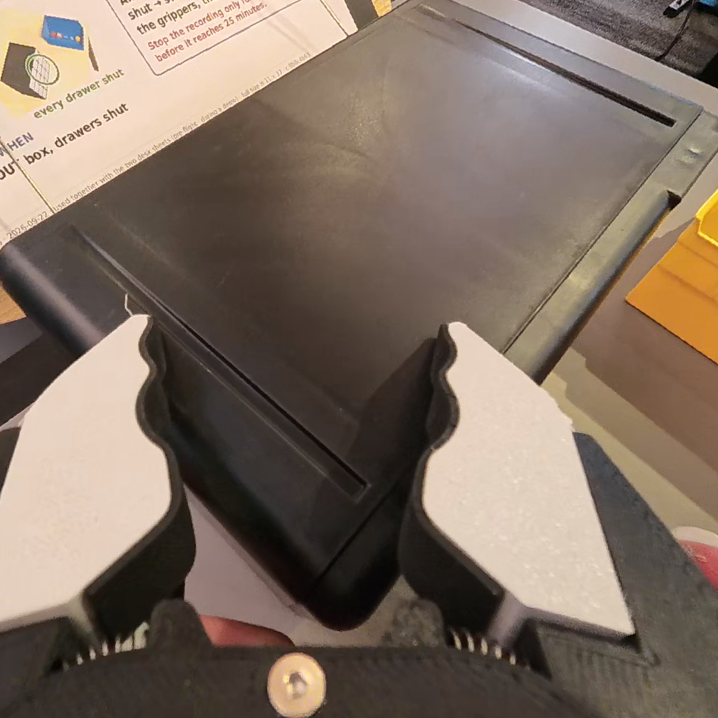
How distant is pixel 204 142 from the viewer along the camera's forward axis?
0.578ft

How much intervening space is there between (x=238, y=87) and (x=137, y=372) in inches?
8.31

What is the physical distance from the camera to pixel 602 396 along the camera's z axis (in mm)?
406

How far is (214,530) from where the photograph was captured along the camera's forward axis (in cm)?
30.6

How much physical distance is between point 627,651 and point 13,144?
9.92 inches

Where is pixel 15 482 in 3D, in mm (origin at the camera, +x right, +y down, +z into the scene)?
(-57, 20, 69)

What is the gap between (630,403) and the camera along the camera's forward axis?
407 mm

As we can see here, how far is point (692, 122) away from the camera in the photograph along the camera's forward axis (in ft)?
0.719

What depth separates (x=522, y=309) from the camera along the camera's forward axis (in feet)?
0.517

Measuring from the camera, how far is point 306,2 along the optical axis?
27.0 centimetres

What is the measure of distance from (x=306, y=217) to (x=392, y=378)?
2.67 inches

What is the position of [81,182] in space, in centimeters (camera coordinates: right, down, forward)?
(-12.9, -8.1, 19.8)

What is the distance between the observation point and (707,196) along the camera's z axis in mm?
544

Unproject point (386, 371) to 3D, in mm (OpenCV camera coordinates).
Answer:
(6, 4, 139)

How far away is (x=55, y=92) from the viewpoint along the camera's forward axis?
190mm
